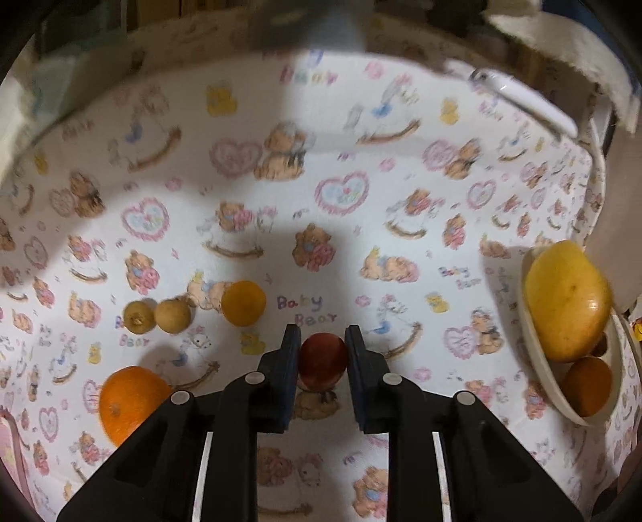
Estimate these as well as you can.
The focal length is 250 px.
If a wiper moved rightward across the whole photo, which would it pass later, the large orange near (131, 404) or the small round red fruit near (323, 357)?
the small round red fruit
To push the large orange near (131, 404) off the nearer of the photo's left and right edges, which side of it do I poke, right or left?
right
